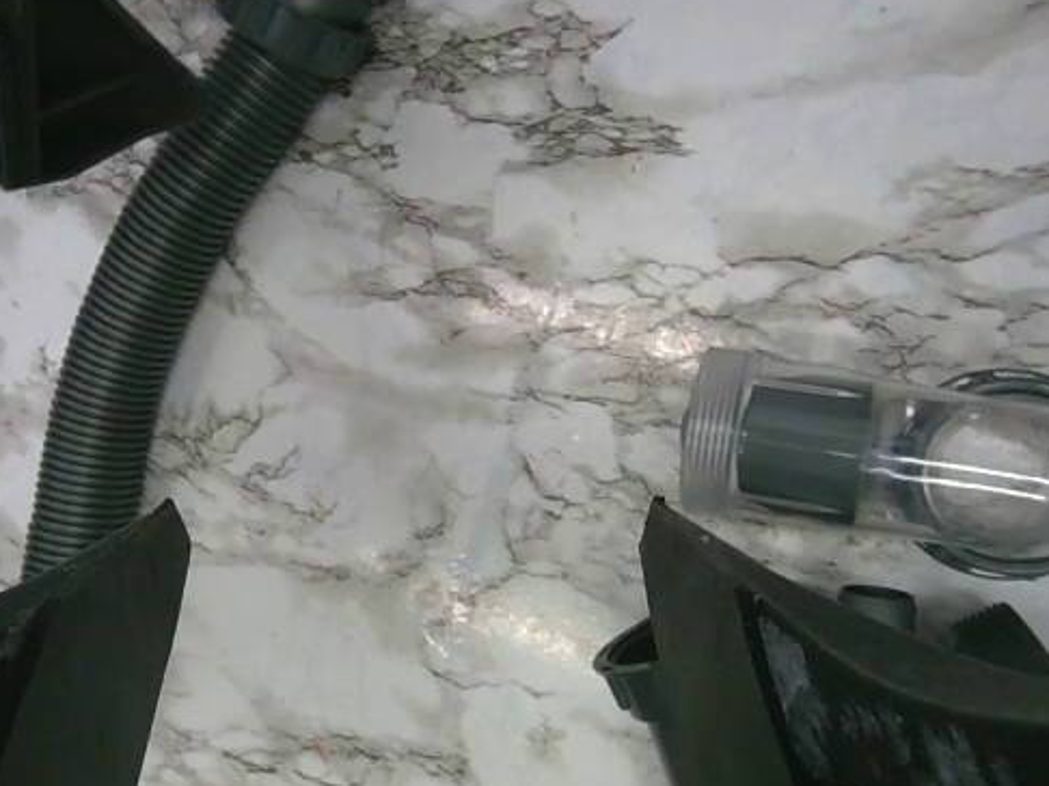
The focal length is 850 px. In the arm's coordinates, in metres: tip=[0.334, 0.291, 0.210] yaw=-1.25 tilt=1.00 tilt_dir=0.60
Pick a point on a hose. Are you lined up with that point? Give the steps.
Hose: pixel (298, 9)
Going straight down, the gripper lands at: (634, 504)
Offset right in the picture ≈ -0.117 m
Offset up in the picture ≈ 0.199 m
Picture right, in the arm's axes = (cos(yaw), sin(yaw)) = (cos(-1.25), sin(-1.25)) = (0.315, -0.949)
Picture up, in the arm's axes = (-sin(yaw), cos(yaw)) = (0.949, 0.315)
Move = offset right × picture right + offset up × picture up = -0.117 × (0.315, -0.949) + 0.199 × (0.949, 0.315) = (0.152, 0.174) m
Target = tip + move = (0.334, 0.291) + (0.152, 0.174) = (0.486, 0.465) m
Length of the move = √(0.152² + 0.174²) = 0.231 m
Lined up (within 0.02 m)? 0.231 ≥ 0.02, so no
